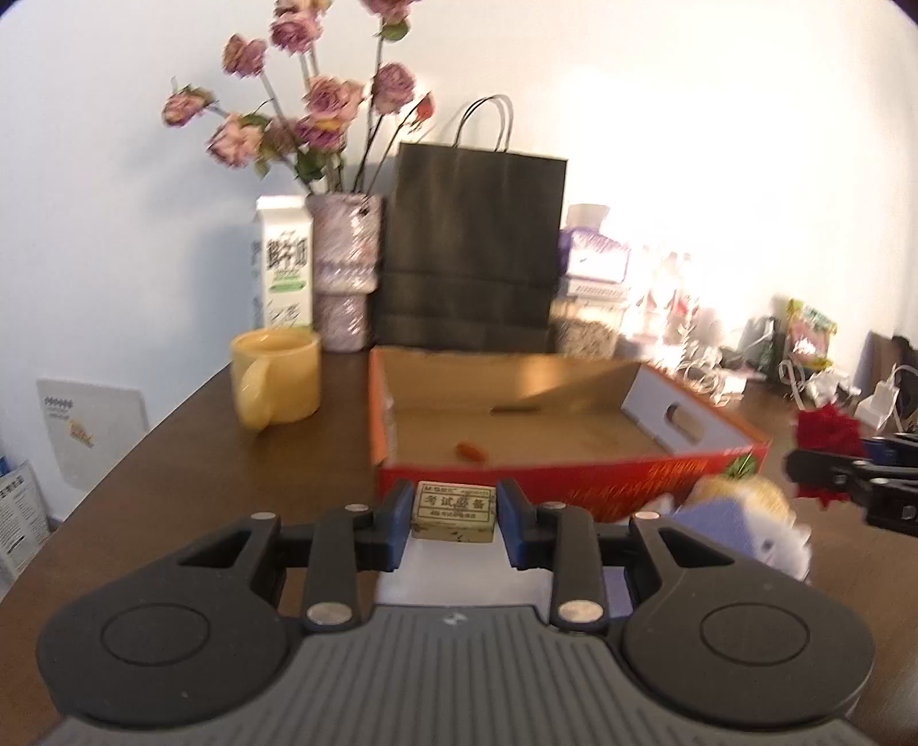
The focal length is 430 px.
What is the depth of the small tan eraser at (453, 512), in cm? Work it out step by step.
Physical size ≈ 1.9 cm
Edge pixels: (451, 542), (456, 483)
Size in the image = √((456 − 451)² + (542 − 483)²) = 59 px
Distance from the camera = focal length × physical size ÷ size in the image = 430 × 1.9 ÷ 59 = 13.8 cm
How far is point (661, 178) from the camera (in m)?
0.668
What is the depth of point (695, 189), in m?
0.675
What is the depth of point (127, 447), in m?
0.797
